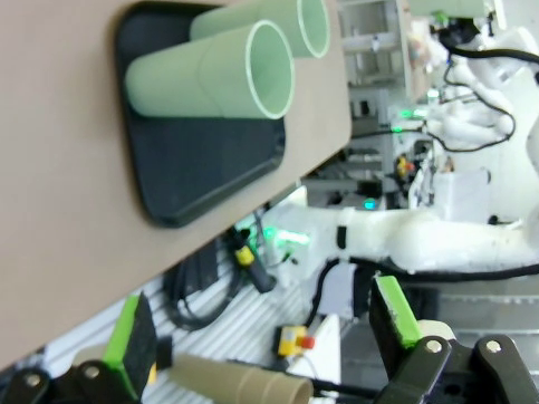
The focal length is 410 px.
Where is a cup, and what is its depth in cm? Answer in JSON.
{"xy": [297, 9], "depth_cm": 40.2}
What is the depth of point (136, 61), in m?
0.417
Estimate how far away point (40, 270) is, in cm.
32.6
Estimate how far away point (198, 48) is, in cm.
35.9
